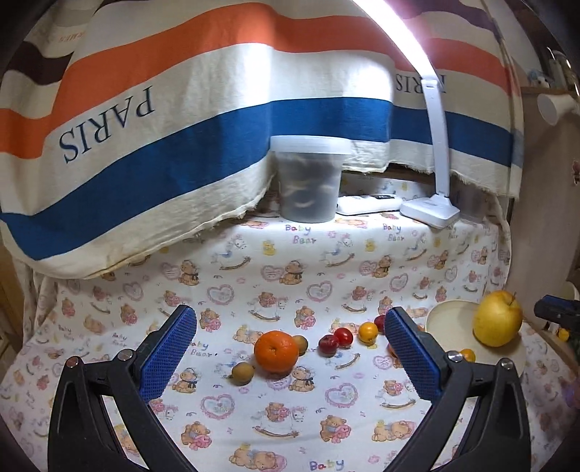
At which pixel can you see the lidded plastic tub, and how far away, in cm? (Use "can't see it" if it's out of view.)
<310, 181>, 26 centimetres
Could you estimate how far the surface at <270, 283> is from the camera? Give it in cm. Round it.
28
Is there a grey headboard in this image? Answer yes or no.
no
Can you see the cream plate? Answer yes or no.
yes
